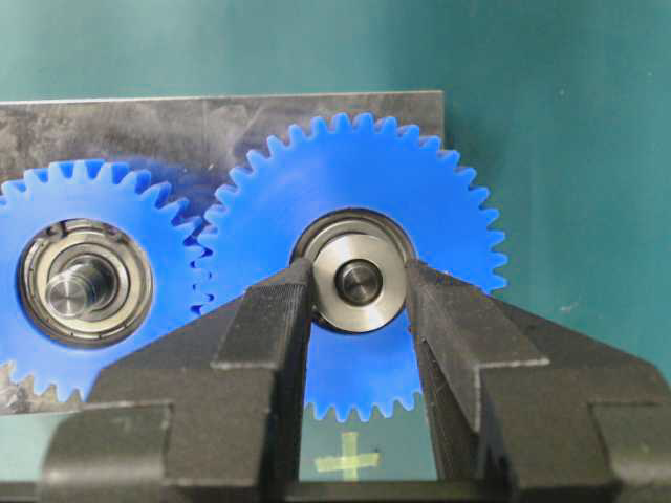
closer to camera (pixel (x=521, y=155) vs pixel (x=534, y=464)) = Pixel (x=534, y=464).
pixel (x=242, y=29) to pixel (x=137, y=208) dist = 3.5 in.
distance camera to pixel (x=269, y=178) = 6.9 in.
